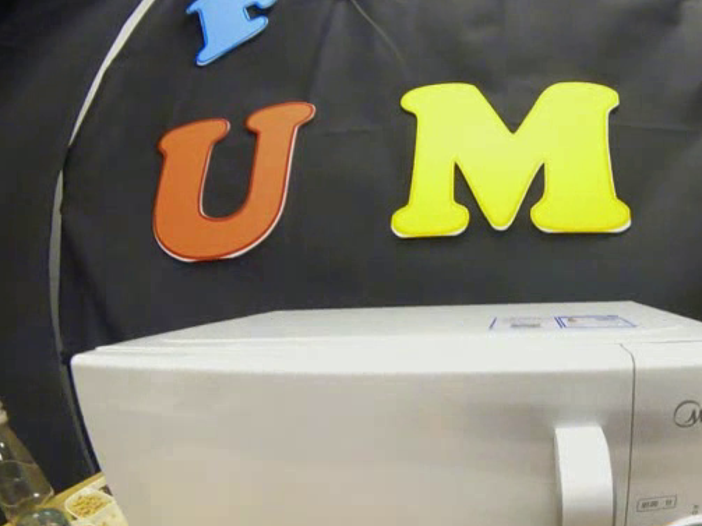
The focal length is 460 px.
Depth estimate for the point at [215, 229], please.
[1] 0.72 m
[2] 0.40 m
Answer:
[1]
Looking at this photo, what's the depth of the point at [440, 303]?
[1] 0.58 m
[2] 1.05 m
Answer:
[1]
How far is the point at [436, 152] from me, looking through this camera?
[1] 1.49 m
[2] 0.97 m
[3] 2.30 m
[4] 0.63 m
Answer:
[4]
